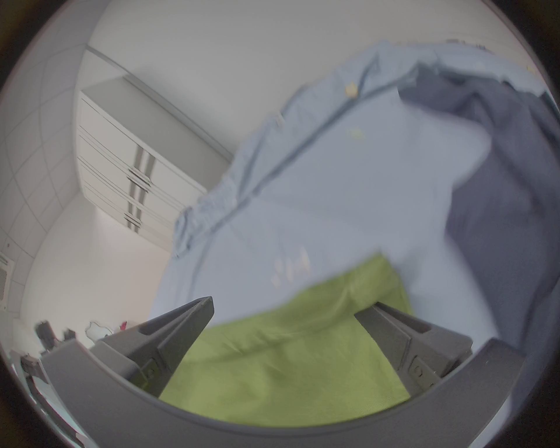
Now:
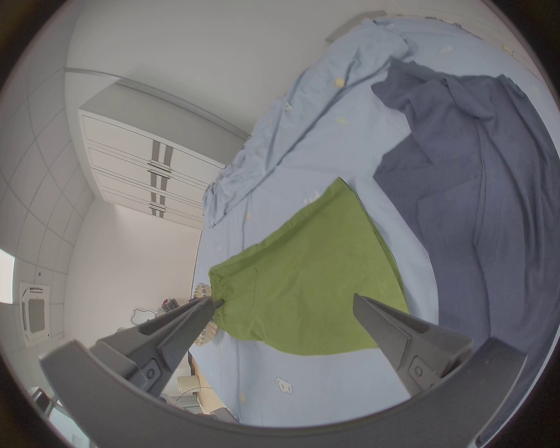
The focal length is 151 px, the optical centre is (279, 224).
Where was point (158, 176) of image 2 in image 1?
[137, 186]
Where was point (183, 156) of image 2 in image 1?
[165, 171]
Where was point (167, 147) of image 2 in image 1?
[150, 156]
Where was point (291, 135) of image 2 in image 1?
[277, 154]
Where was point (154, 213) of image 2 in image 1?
[129, 226]
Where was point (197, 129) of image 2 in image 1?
[187, 145]
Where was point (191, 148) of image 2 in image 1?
[174, 163]
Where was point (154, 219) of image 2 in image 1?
[128, 232]
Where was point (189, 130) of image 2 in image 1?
[178, 144]
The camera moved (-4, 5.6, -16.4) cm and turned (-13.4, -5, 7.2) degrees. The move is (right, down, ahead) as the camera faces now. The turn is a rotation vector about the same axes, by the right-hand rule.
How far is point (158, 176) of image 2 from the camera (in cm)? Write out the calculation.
Same point in image 1: (137, 186)
Lens distortion: too large to triangulate
Depth ≈ 123.5 cm
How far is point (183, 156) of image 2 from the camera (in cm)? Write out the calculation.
Same point in image 1: (165, 171)
Lens distortion: too large to triangulate
Depth ≈ 107.6 cm
